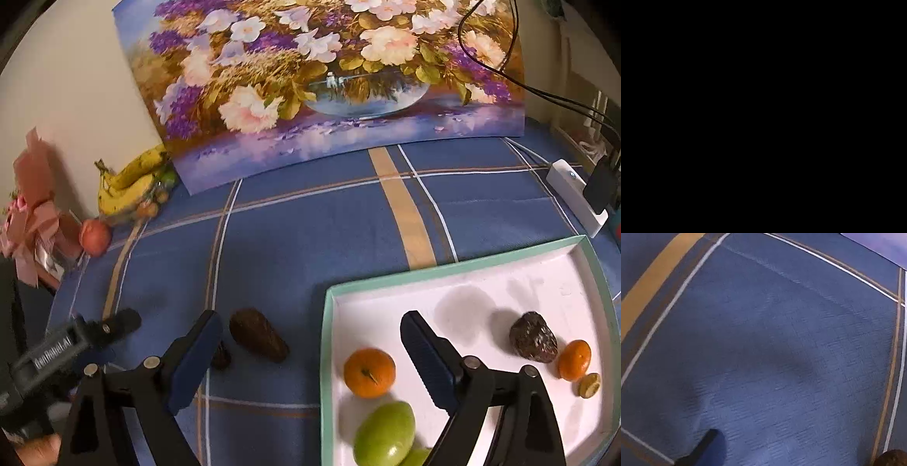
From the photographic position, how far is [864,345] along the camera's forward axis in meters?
0.20

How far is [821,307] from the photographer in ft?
0.69

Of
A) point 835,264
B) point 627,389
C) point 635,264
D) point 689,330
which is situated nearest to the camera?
point 627,389

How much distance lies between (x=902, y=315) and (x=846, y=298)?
0.07 meters

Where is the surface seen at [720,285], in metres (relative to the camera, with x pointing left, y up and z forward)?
(0.039, 0.054, 0.205)

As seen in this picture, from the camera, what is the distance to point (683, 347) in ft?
0.58

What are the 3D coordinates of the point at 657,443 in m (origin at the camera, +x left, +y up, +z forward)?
(0.074, -0.060, 0.144)

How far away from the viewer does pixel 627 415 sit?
0.486 feet

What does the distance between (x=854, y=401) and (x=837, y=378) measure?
0.072ft

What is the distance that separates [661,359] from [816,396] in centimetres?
11.8

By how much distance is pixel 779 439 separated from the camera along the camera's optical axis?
157 mm

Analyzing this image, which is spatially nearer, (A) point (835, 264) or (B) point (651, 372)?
(B) point (651, 372)

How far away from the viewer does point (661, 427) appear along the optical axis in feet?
0.49

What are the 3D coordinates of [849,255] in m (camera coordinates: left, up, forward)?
(-0.094, 0.110, 0.254)

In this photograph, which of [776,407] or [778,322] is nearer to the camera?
[776,407]

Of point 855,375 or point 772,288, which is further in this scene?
point 772,288

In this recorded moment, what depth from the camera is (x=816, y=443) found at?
15.9 centimetres

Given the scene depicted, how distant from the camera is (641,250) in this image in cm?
21.1

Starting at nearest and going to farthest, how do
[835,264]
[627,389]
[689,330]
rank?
[627,389] → [689,330] → [835,264]

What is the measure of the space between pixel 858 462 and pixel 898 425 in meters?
0.05

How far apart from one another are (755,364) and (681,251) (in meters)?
0.14

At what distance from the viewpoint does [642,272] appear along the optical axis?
200 mm
